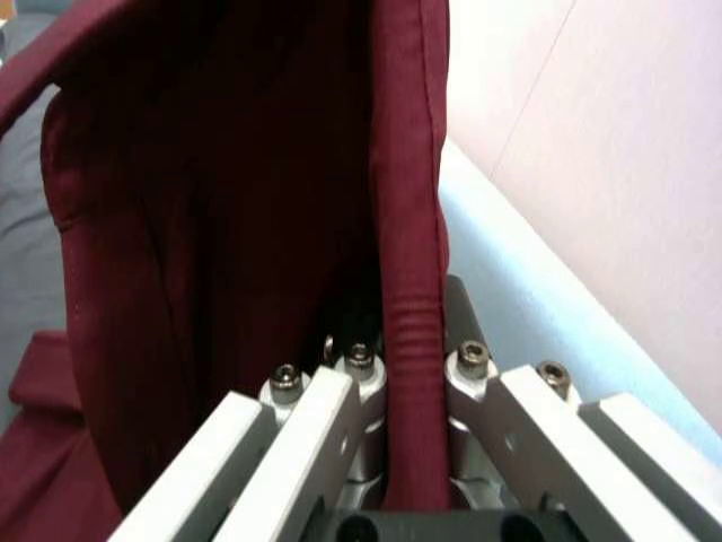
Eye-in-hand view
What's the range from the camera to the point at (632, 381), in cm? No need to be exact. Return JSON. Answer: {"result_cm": 47}
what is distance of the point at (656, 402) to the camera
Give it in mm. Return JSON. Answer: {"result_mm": 454}
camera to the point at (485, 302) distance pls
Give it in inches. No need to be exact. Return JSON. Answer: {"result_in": 22}
